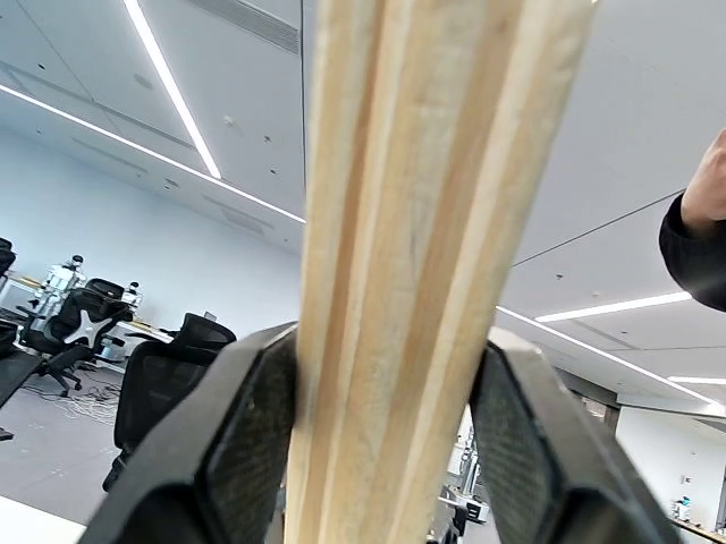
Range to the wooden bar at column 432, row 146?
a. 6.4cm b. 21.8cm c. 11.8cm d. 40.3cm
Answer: a. 6.4cm
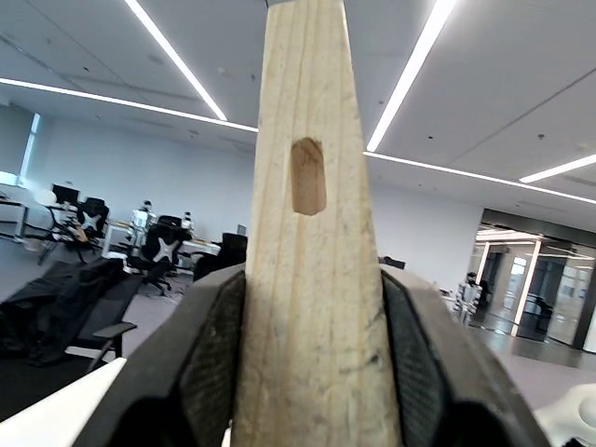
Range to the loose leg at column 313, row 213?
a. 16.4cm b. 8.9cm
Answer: b. 8.9cm
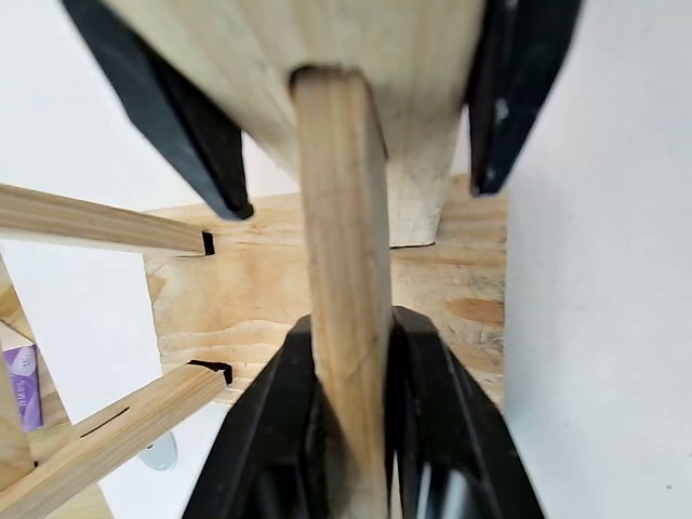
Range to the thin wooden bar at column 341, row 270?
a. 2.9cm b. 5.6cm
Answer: b. 5.6cm
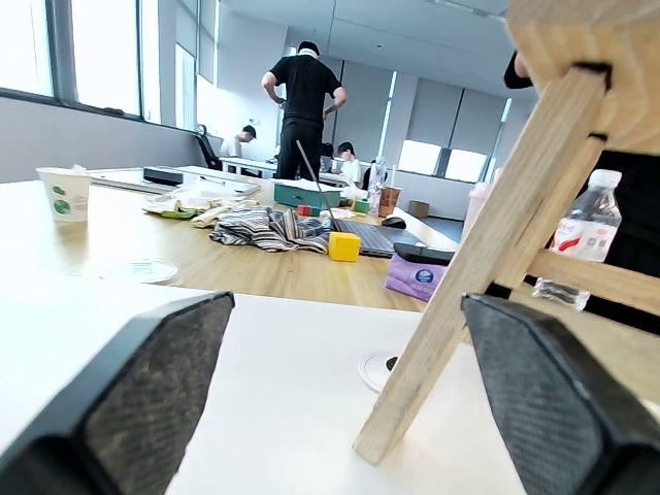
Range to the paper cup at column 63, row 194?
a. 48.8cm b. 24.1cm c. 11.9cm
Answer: a. 48.8cm
